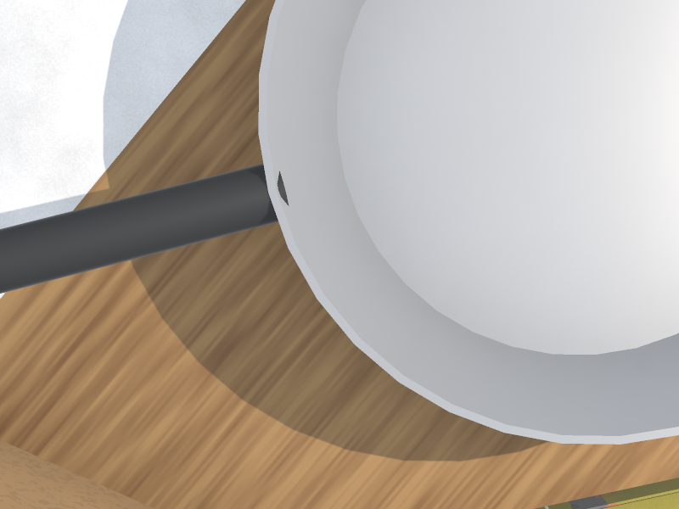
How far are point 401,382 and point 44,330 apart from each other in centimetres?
14.7

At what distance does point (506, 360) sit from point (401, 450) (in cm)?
5.6

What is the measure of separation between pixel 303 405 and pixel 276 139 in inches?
4.35

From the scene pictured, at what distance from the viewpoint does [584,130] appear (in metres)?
0.483

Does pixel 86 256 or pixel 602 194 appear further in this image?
pixel 602 194

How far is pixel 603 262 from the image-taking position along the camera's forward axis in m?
0.485

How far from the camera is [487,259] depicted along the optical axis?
19.12 inches

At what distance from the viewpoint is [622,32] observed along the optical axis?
480 mm

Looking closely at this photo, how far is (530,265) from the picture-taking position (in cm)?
48.5

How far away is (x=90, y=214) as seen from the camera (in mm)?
440

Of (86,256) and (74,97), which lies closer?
(86,256)

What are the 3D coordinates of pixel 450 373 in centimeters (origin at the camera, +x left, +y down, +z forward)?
(-4.1, 4.4, 46.0)

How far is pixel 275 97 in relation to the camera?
0.448m

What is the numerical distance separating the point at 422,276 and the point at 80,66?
0.157 meters

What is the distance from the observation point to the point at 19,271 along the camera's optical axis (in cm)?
43.4

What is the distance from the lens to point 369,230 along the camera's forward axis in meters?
0.486

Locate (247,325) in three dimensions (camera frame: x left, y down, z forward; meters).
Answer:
(0.036, 0.028, 0.493)

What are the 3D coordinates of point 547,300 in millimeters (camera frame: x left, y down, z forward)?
(-80, 18, 486)

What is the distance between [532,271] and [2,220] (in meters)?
0.209

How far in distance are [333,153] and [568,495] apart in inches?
6.41
